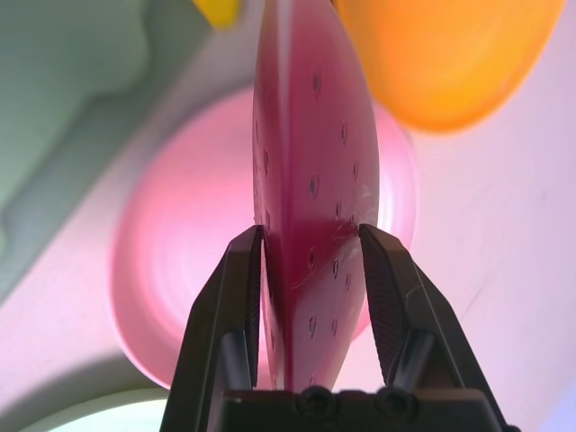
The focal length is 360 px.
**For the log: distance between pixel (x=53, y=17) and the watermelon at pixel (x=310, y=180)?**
0.117m

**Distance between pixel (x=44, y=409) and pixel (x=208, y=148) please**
0.162m

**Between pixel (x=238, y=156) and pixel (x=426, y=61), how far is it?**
0.127m

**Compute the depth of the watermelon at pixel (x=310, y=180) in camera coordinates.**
0.090m

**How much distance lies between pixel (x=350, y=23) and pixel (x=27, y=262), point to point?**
0.189m

